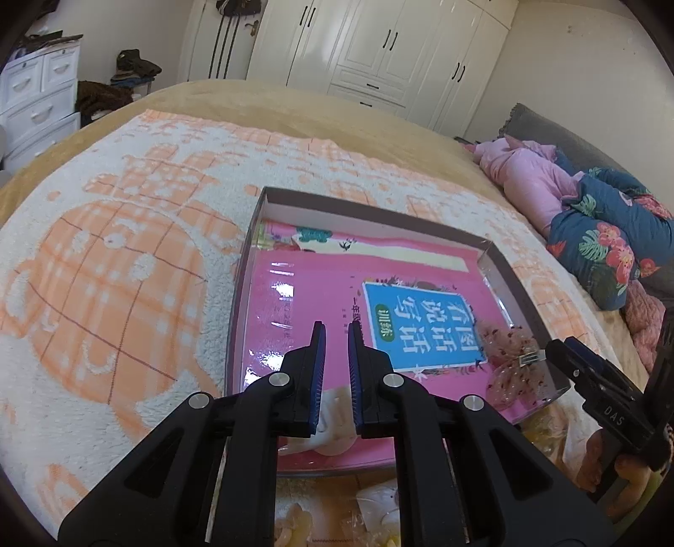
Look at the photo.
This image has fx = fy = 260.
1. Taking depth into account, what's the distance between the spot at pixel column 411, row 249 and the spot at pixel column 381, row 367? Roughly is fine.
I'd say 0.22 metres.
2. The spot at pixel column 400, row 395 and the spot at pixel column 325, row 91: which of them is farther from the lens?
Looks like the spot at pixel column 325, row 91.
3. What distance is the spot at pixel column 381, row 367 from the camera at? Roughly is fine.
I'd estimate 0.08 metres.
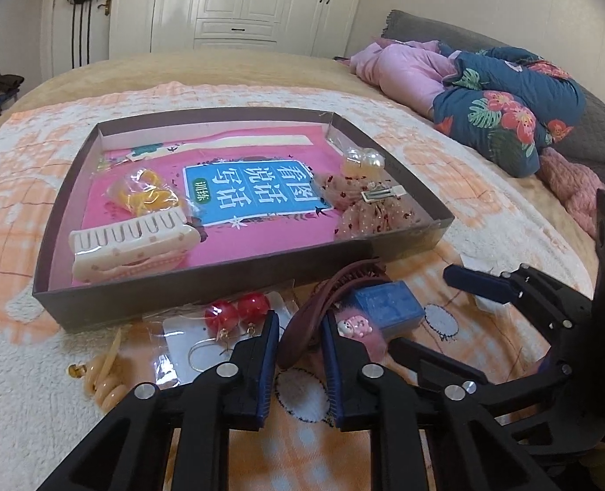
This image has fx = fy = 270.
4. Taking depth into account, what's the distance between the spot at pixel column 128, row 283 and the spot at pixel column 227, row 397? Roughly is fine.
I'd say 0.07 metres.
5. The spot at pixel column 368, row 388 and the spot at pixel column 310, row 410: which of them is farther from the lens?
Looks like the spot at pixel column 310, row 410.
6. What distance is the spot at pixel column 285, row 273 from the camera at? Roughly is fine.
I'd estimate 0.15 metres.
